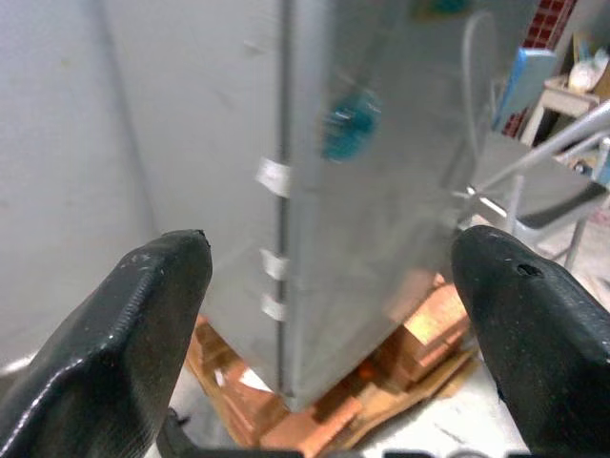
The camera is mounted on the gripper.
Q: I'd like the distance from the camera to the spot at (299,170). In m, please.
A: 0.367 m.
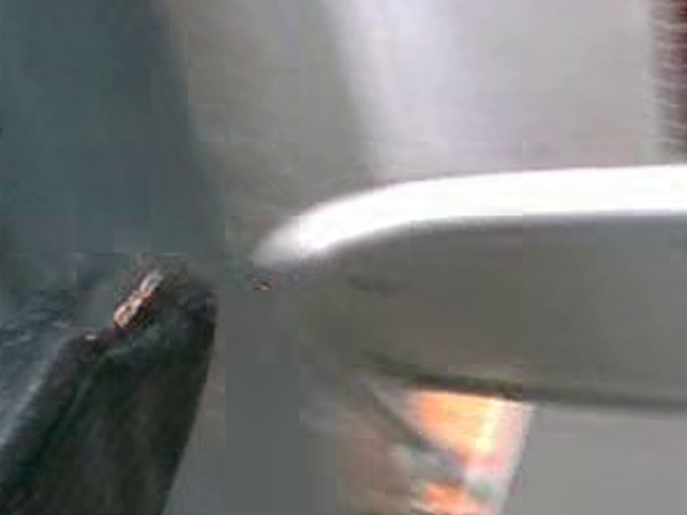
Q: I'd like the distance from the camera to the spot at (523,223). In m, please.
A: 0.310 m.
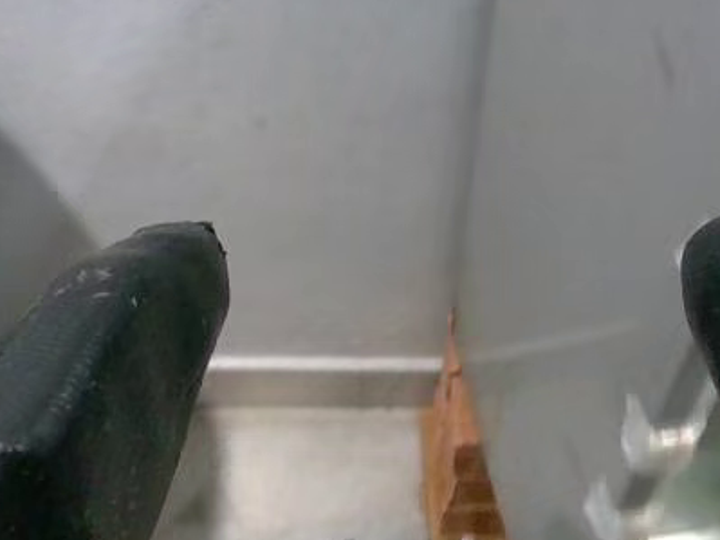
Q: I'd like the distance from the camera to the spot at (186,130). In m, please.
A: 0.767 m.
